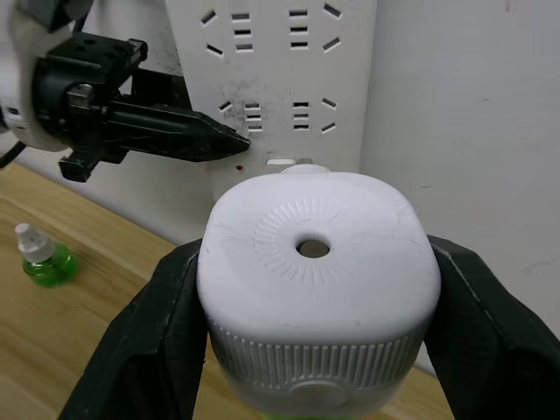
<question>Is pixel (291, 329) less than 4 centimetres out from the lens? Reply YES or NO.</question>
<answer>NO.</answer>
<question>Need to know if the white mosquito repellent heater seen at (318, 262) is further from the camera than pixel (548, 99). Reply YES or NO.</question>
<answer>NO.</answer>
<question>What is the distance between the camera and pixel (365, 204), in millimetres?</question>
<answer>89</answer>
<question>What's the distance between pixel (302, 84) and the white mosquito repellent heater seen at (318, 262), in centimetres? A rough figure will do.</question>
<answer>13</answer>
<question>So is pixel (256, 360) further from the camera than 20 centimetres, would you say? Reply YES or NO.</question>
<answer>NO.</answer>
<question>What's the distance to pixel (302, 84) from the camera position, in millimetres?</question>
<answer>178</answer>
